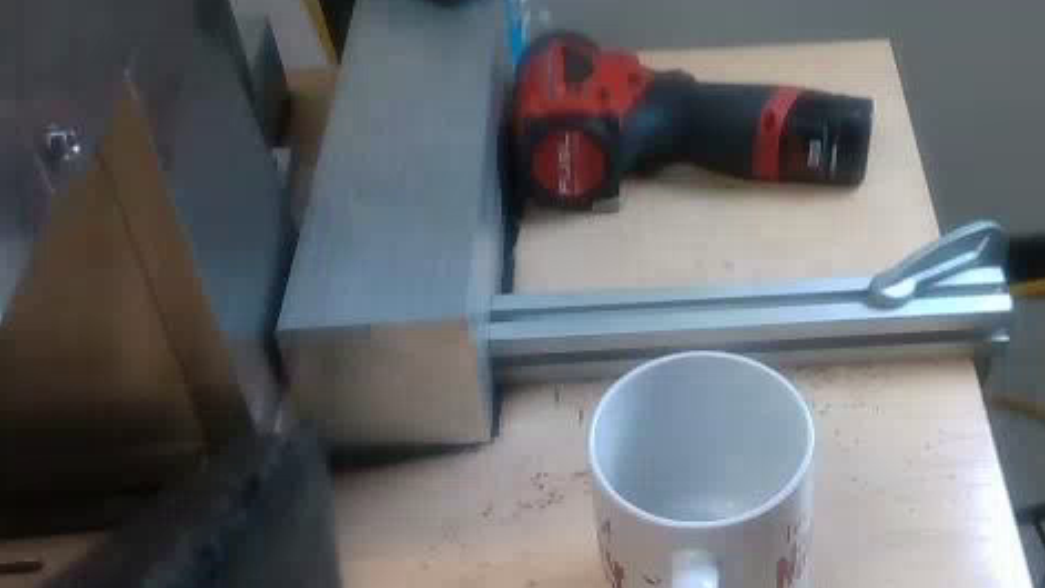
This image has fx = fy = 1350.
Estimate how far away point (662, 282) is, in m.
0.66
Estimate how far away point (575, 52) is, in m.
0.72
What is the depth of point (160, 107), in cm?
44.5
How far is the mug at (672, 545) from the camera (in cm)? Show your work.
Actual size ≈ 7.6 cm
Edges: (597, 545), (810, 545)
Size in the image = 810 - 597 = 213 px
Distance = focal length * actual size / size in the image = 1350 * 7.6 / 213 = 48.2 cm
